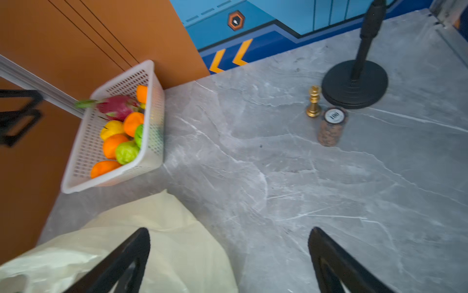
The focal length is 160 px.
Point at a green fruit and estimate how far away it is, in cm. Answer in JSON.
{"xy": [127, 151], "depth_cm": 44.3}
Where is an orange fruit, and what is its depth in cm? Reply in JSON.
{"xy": [135, 119], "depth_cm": 49.9}
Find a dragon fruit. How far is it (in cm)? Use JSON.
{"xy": [117, 107], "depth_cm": 52.6}
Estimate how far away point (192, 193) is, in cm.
39.4
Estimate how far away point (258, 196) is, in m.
0.334
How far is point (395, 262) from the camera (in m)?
0.230
